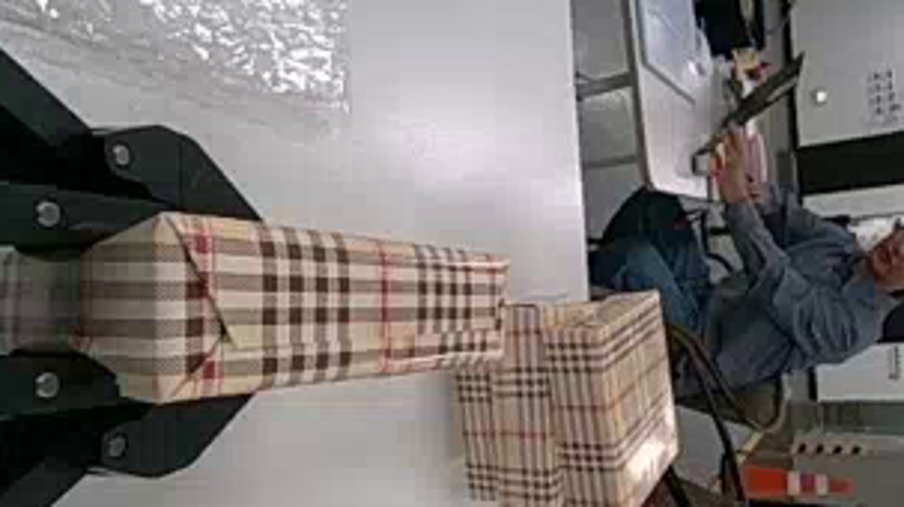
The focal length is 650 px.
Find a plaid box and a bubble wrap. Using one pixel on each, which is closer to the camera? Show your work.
Plaid box: at (568, 413), depth ≈ 31.9 cm
Bubble wrap: at (213, 19), depth ≈ 20.0 cm
Depths: 20.0 < 31.9
Answer: bubble wrap
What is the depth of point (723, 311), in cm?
180.8
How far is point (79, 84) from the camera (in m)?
0.196
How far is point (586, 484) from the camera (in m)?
0.321
